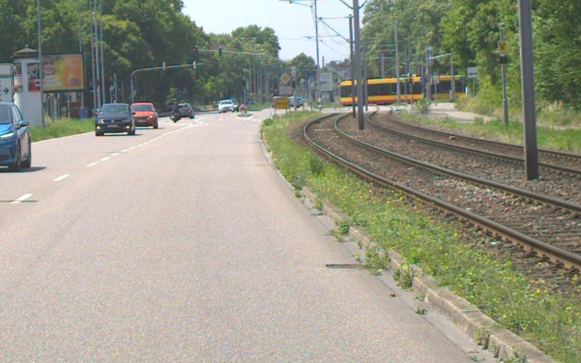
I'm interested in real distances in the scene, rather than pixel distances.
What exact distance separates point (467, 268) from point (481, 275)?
82 cm

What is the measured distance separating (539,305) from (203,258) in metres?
7.17

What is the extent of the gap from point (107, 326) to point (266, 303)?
2.02 meters

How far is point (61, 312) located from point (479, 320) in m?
2.98

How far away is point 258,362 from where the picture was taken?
12271mm

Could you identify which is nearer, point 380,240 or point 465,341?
point 465,341

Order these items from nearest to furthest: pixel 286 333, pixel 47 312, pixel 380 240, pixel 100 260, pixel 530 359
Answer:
pixel 530 359 < pixel 286 333 < pixel 47 312 < pixel 100 260 < pixel 380 240

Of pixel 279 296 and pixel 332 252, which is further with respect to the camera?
pixel 332 252

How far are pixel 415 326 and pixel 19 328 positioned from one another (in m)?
2.67

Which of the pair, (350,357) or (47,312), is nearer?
(350,357)

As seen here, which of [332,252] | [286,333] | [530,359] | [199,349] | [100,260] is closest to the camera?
[530,359]

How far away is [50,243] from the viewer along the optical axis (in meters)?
22.0

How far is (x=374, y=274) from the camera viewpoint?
18.6 meters

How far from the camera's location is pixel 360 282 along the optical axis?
17.8 meters

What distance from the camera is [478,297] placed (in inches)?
601

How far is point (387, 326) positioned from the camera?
14.3 m

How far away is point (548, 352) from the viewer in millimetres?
11982

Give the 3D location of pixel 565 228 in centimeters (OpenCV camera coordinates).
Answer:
(308, 52, 2402)

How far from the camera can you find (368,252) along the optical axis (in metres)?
21.0

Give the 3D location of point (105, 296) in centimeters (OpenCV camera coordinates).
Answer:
(-142, 88, 1620)

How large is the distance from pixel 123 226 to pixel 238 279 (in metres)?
6.90

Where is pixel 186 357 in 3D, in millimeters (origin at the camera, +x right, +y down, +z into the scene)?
(-612, 1030, 12508)

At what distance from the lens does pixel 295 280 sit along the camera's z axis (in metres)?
17.9
